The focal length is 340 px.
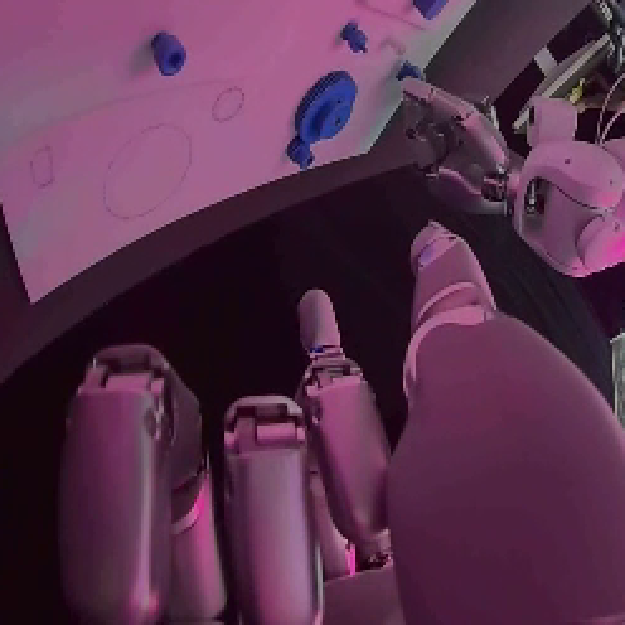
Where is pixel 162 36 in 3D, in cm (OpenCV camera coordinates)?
(-7.1, -9.6, 13.2)

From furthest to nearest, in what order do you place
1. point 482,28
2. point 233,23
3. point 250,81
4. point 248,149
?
point 482,28 > point 248,149 > point 250,81 > point 233,23

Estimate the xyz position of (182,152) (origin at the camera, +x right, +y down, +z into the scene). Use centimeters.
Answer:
(-8.9, -8.5, 22.0)

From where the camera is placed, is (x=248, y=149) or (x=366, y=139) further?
(x=366, y=139)

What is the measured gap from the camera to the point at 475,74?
44.5 centimetres

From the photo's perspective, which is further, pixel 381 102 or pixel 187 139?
pixel 381 102

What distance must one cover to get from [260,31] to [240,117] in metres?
0.06

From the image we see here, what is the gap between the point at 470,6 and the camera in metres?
0.27

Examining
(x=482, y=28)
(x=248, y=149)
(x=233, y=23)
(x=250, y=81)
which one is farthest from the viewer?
(x=482, y=28)

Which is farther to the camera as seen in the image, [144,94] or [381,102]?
[381,102]

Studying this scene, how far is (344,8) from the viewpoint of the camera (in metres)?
0.21

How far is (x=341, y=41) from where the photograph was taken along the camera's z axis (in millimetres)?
234

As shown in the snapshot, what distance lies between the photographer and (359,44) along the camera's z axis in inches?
8.83

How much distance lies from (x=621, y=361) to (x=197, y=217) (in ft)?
9.08

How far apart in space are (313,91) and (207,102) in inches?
3.70

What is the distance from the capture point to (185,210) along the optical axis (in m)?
0.27

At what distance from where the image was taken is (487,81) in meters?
0.50

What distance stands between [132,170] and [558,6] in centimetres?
59.6

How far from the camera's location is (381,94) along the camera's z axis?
336 mm

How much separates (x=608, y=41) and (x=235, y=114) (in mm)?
1716

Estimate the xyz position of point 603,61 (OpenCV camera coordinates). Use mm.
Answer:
(1262, -1032, 1061)

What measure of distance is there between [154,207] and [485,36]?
0.41m

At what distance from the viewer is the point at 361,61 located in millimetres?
271
